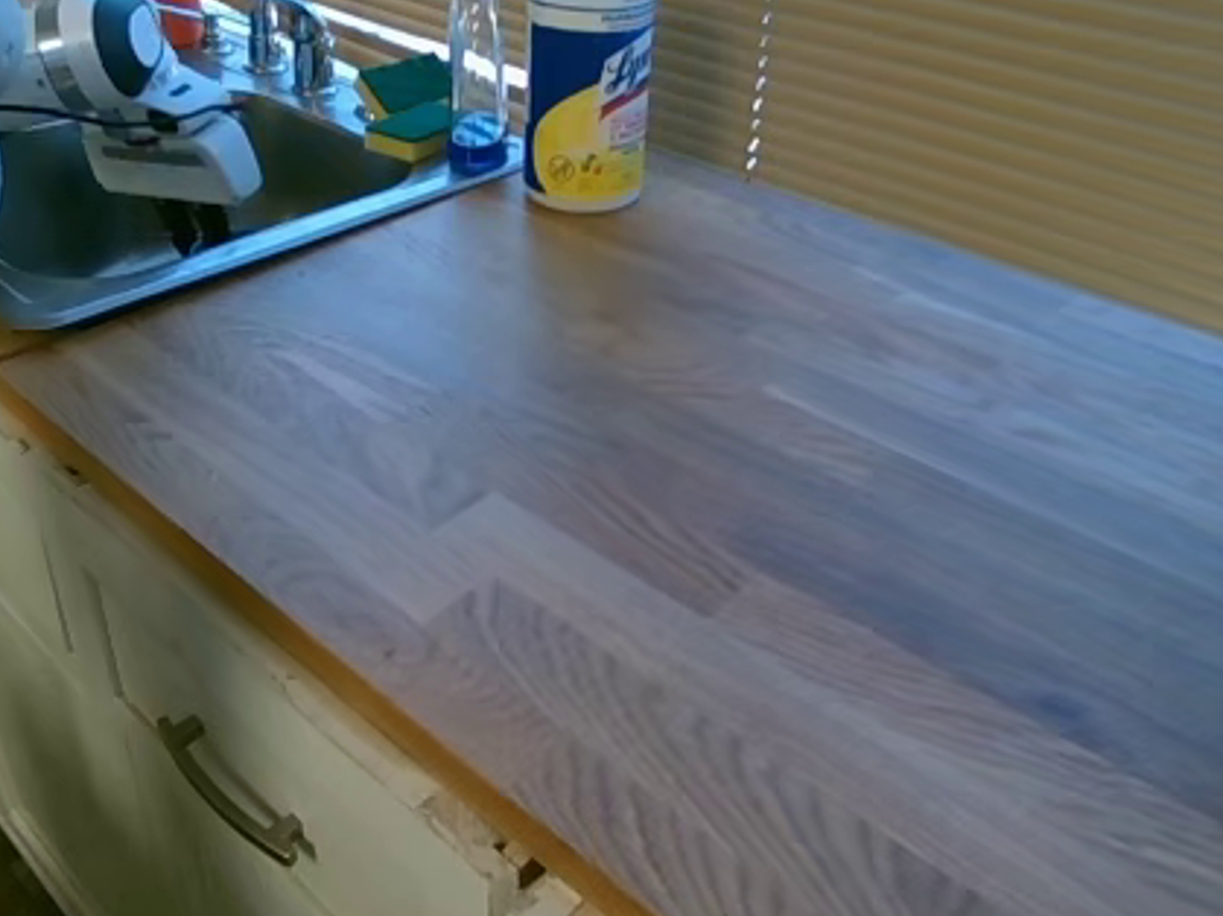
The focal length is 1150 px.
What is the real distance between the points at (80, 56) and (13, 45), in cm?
18.8
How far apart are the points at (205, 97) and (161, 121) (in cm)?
4.4
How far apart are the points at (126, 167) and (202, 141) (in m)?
0.135
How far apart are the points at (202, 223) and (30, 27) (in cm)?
25.9
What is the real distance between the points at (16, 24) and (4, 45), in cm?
2.2
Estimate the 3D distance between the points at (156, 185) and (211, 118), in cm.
12.2
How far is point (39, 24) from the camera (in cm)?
90.1
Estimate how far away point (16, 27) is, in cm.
72.0
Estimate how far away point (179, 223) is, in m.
1.135
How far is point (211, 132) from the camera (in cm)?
102.6
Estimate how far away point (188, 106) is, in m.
1.013
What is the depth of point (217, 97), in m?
1.026
